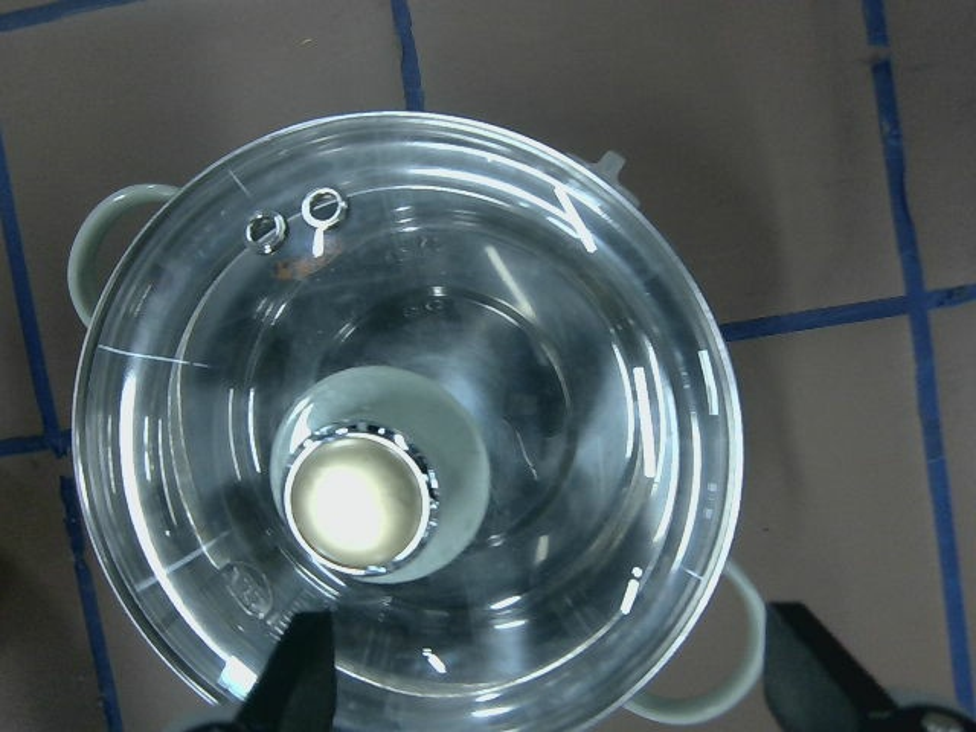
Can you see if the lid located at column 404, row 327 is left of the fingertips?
yes
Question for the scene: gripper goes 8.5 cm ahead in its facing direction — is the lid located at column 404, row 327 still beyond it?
yes
